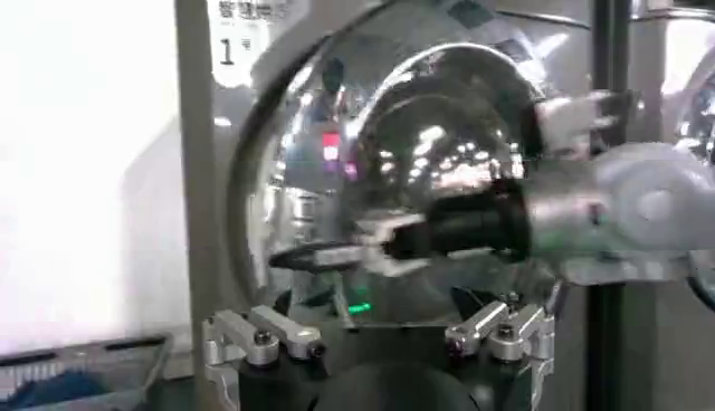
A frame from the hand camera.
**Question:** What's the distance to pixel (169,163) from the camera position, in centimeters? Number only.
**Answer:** 128.6

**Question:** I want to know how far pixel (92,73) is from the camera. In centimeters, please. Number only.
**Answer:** 118.4

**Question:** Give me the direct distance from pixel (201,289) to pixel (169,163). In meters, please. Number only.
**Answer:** 0.926

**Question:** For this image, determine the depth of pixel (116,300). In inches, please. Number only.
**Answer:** 49.5

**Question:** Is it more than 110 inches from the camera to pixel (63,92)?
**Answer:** nope

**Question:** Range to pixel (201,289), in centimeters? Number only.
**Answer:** 51.4

